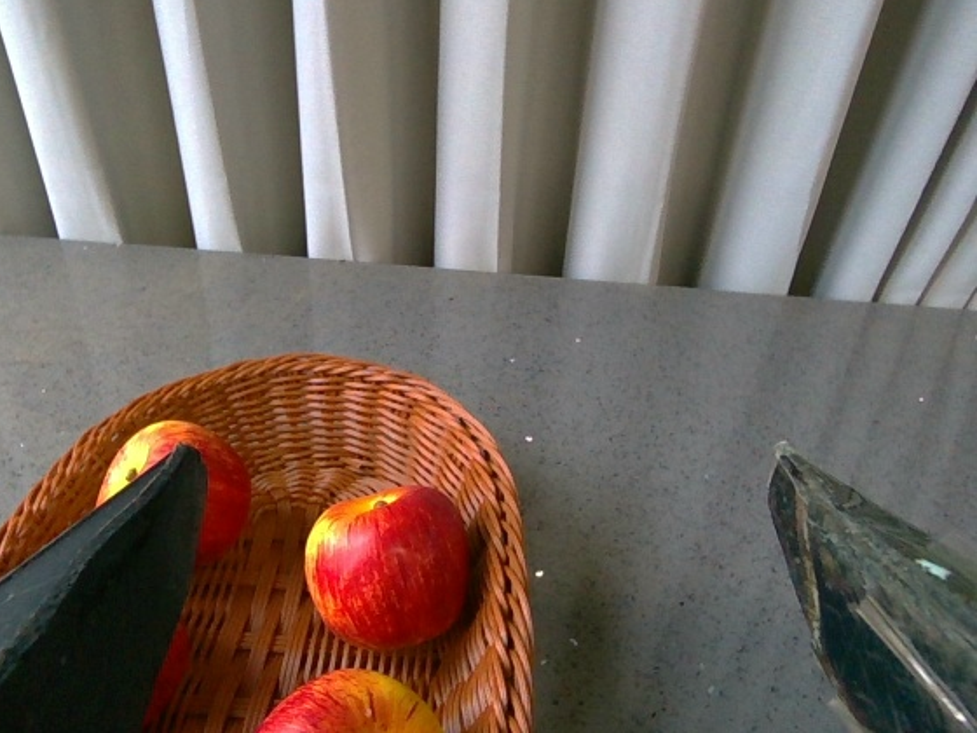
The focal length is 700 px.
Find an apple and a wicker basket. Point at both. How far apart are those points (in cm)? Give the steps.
Apple: pixel (386, 550), depth: about 28.5 cm
Wicker basket: pixel (327, 428), depth: about 43.5 cm
Difference in the image plane: about 5.2 cm
Depth difference = 43.5 - 28.5 = 15.0 cm
Total distance = sqrt(difference in the image plane^2 + depth difference^2) = sqrt(5.2^2 + 15.0^2) = 15.9 cm
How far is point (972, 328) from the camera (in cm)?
61.1
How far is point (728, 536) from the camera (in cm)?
40.9
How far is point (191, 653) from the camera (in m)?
0.324
